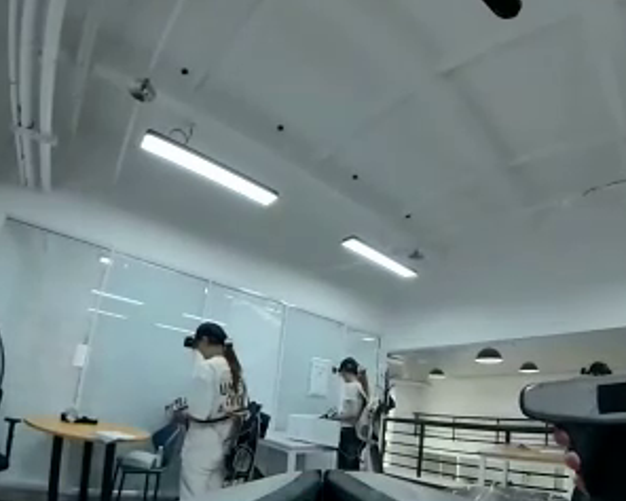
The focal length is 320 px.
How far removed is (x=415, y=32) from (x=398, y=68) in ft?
1.367

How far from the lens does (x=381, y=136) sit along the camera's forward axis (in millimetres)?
3904

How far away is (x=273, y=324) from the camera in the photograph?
4677 mm

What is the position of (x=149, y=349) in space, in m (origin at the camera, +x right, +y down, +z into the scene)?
(-1.976, 1.124, 3.441)

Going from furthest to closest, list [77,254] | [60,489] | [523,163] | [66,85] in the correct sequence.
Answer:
[523,163] → [77,254] → [66,85] → [60,489]

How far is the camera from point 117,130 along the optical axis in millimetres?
3712

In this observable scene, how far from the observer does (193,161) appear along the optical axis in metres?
2.962

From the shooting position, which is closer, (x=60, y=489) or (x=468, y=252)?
(x=60, y=489)

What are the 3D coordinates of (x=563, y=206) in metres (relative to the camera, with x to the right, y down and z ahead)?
(3.738, -0.828, 4.141)

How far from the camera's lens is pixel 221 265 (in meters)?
4.452

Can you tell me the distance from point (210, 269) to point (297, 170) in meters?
1.780

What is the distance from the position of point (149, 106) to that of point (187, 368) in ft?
10.373

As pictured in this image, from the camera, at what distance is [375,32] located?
279.4 centimetres

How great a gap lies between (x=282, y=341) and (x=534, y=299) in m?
4.115

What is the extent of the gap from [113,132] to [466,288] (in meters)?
6.049

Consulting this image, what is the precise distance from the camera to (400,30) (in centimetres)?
273.1

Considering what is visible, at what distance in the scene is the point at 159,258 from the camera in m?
3.914

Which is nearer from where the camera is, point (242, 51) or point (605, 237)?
point (242, 51)

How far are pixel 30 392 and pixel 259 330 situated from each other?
2.980 m

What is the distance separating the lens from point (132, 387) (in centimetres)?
316.1

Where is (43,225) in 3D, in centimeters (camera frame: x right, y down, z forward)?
(-309.0, -42.9, 312.3)

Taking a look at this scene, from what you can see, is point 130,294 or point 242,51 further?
point 130,294

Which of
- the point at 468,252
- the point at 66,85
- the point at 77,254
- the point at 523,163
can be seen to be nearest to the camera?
the point at 66,85
